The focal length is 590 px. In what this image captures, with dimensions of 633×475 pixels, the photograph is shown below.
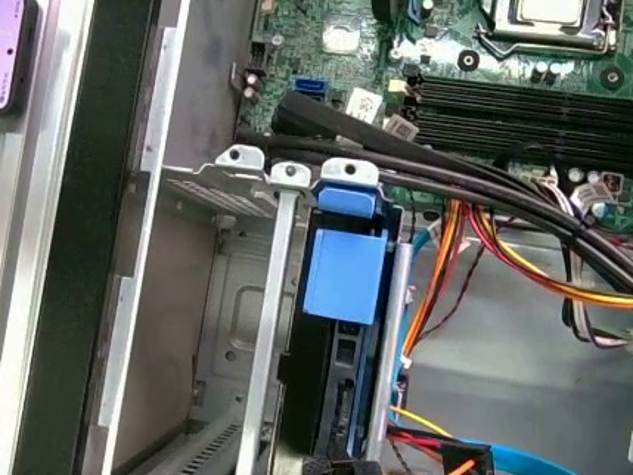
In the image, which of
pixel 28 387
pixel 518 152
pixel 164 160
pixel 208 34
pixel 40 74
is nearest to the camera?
pixel 28 387

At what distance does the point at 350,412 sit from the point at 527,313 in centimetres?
17.7

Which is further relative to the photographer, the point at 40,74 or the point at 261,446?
the point at 40,74

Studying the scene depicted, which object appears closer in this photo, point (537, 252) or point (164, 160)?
point (164, 160)

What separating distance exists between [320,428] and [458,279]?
0.567 ft

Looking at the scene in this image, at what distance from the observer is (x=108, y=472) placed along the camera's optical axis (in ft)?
0.550

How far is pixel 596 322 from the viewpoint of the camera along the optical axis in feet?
1.019

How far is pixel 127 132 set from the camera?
0.552 ft

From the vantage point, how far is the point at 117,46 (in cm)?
17.0

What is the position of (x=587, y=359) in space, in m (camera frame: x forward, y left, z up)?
(0.315, -0.147, -0.066)

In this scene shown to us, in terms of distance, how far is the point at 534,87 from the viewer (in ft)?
1.012

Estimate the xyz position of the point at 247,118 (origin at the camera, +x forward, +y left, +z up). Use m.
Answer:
(0.327, 0.039, 0.066)

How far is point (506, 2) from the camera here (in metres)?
0.314

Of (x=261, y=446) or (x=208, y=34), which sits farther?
(x=208, y=34)

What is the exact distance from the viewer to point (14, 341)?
351 millimetres

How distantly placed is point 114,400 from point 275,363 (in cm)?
4.9

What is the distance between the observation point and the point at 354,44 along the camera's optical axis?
12.77 inches

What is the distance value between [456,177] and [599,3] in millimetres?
149

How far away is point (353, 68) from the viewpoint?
0.324 meters

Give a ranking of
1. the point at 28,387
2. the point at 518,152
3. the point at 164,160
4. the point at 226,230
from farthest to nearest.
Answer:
the point at 226,230
the point at 518,152
the point at 164,160
the point at 28,387

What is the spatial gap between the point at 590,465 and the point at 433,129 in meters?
0.199

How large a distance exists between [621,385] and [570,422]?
34mm

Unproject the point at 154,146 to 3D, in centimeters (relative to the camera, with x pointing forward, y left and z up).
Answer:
(17.4, 4.8, 2.7)
